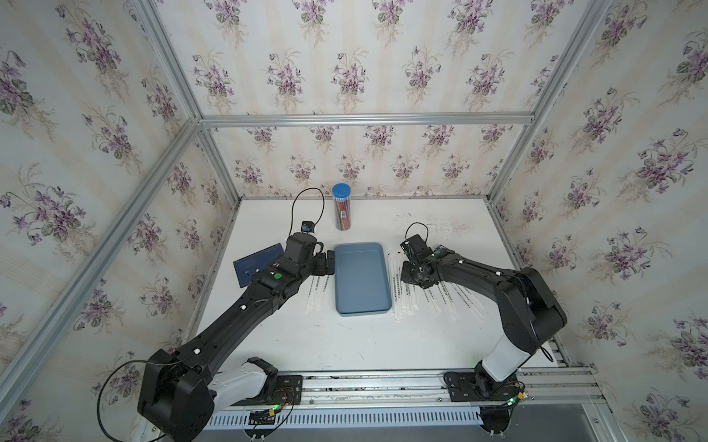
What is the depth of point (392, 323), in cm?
87.6
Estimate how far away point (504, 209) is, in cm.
121.0
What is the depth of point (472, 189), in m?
1.268
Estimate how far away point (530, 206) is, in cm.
105.0
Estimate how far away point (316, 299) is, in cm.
92.3
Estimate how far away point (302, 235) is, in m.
0.641
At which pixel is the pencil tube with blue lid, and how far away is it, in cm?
(342, 192), 97.8 cm
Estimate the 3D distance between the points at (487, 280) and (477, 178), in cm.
79.8
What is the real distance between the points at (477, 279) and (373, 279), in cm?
46.2
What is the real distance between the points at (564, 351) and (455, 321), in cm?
35.3
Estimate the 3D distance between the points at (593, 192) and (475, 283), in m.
0.550
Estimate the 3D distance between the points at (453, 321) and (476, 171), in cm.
66.7
